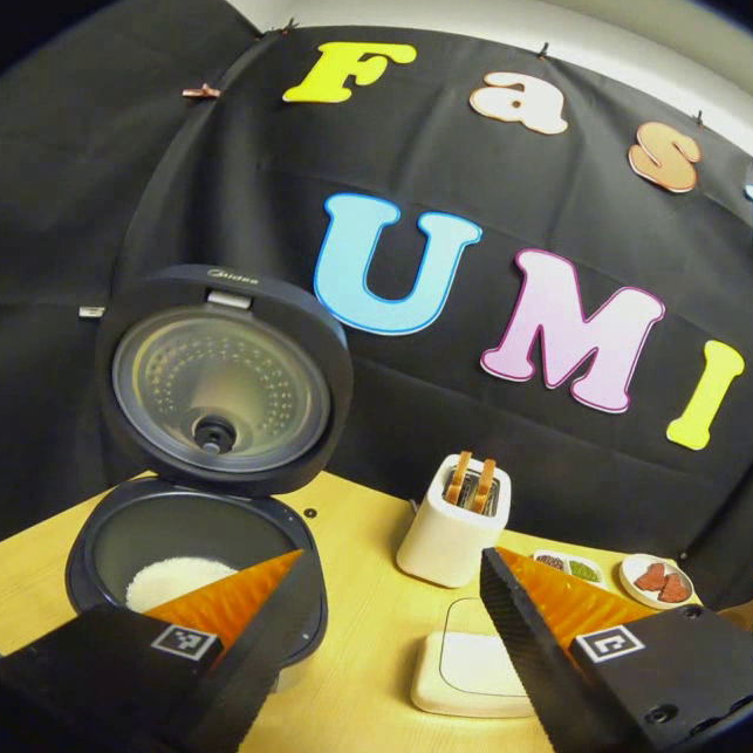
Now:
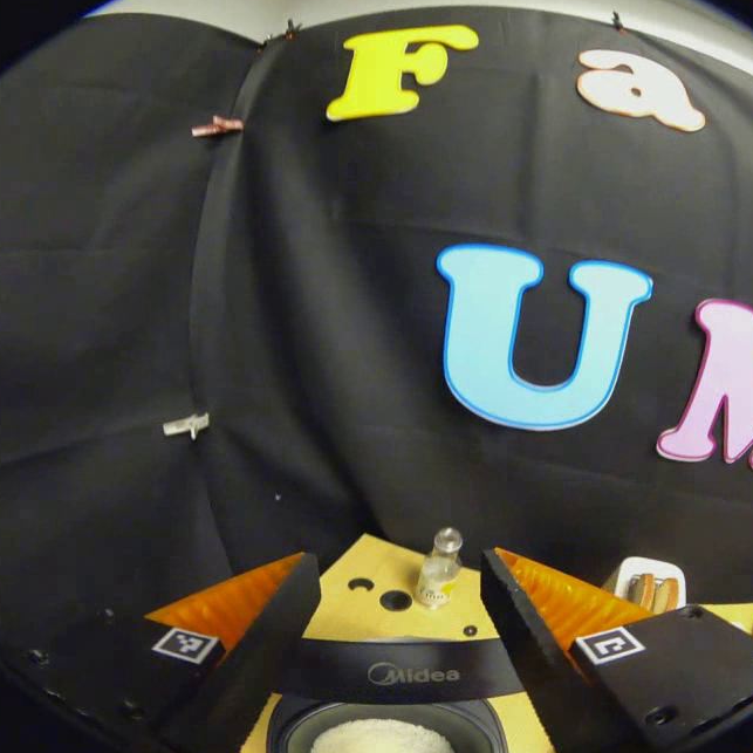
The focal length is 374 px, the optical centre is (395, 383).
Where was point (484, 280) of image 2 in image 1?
[356, 218]
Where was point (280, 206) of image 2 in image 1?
[225, 154]
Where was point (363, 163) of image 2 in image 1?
[294, 133]
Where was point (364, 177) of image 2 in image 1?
[292, 142]
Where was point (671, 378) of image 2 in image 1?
[494, 307]
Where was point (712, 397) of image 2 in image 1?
[528, 325]
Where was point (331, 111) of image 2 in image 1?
[286, 95]
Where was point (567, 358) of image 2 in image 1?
[408, 280]
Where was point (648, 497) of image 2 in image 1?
[478, 412]
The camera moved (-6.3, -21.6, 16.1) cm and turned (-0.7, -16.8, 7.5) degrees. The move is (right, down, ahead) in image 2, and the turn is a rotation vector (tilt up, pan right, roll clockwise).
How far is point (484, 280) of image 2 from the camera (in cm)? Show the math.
Same point in image 1: (356, 218)
Lens distortion: too large to triangulate
Depth by eye: about 54.2 cm
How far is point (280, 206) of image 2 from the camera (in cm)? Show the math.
Same point in image 1: (225, 154)
Lens distortion: too large to triangulate
Depth by eye: about 61.4 cm
